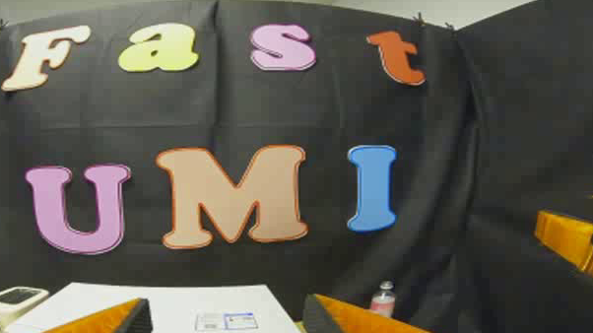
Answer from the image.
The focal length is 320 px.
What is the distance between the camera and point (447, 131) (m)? 0.820
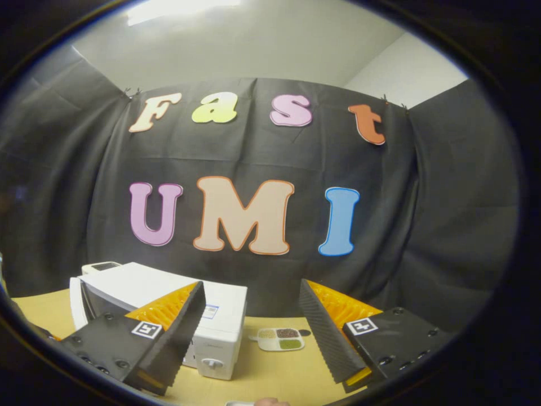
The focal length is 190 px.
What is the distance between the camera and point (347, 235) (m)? 0.720
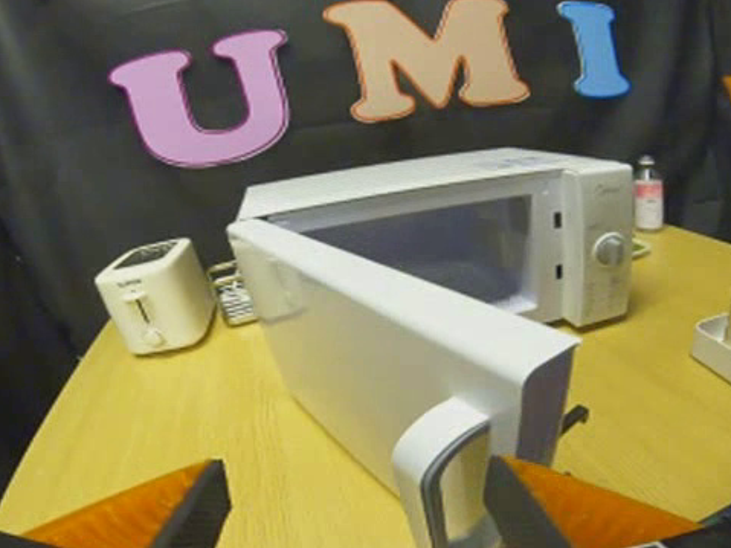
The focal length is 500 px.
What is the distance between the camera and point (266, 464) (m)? 0.418
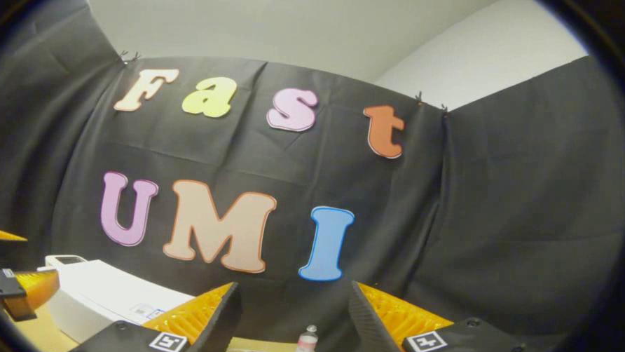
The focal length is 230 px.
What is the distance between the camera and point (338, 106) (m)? 0.941
